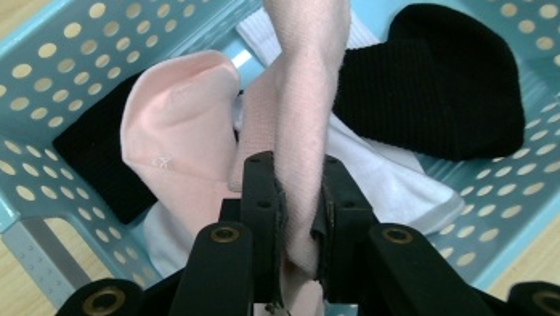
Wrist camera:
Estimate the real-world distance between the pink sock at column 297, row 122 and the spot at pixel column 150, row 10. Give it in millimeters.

145

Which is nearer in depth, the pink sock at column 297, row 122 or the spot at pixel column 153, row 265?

pink sock at column 297, row 122

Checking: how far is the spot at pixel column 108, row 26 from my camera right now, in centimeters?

17

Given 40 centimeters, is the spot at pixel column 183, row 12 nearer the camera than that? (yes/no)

yes

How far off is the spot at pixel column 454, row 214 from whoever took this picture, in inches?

7

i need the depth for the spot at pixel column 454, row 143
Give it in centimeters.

19

